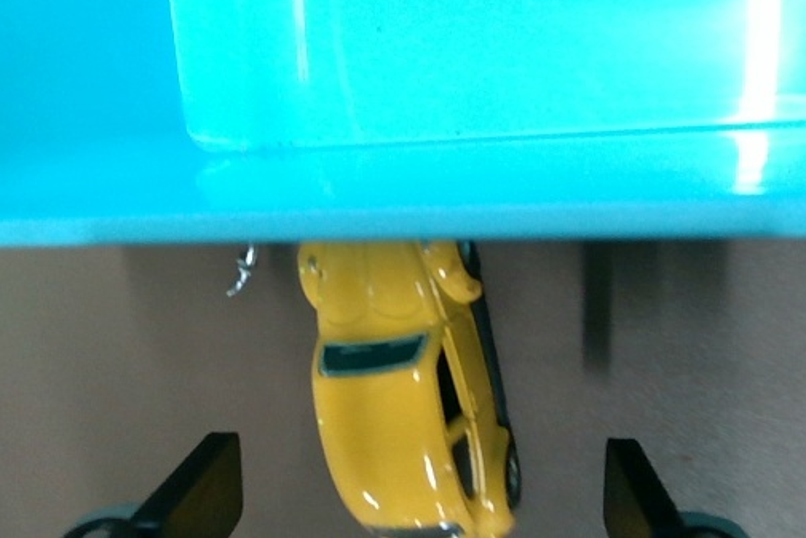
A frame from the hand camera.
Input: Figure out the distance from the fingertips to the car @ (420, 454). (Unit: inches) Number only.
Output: 0.6
